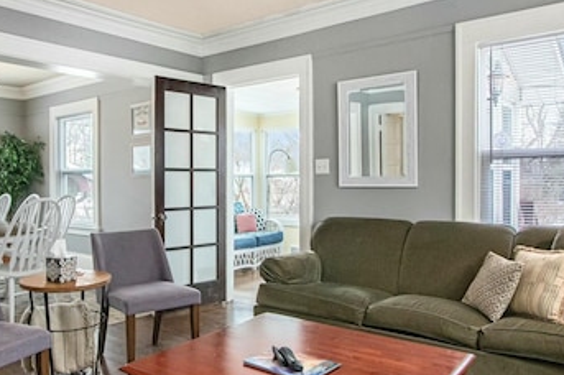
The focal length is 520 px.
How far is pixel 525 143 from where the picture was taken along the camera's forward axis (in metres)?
3.62

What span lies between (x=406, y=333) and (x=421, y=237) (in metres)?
0.82

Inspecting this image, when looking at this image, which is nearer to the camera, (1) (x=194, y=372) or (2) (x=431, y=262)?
(1) (x=194, y=372)

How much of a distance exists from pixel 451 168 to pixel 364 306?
4.15ft

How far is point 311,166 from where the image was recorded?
14.7 ft

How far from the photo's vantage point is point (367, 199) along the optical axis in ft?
13.8

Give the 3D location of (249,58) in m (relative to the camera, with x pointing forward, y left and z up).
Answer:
(4.90, 0.33, 1.22)

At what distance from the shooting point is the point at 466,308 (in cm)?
306

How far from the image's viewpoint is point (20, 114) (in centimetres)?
717

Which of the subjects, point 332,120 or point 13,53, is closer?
point 13,53

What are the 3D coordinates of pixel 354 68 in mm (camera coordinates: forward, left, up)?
(4263, -550, 948)

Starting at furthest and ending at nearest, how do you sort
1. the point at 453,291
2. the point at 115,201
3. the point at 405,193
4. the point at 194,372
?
the point at 115,201
the point at 405,193
the point at 453,291
the point at 194,372

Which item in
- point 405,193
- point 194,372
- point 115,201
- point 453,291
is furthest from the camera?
point 115,201

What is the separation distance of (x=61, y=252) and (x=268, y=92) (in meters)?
4.68

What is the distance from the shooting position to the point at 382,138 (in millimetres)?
4158

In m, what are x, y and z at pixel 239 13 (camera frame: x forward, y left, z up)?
(4.39, 0.38, 1.47)

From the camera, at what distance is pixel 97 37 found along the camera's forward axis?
13.6 ft

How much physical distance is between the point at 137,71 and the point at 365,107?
6.57 feet

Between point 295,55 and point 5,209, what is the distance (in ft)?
11.9

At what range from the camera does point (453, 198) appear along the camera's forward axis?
3839 mm

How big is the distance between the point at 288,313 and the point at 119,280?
3.84 feet

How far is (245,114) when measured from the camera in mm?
8510

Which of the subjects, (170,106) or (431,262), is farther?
(170,106)
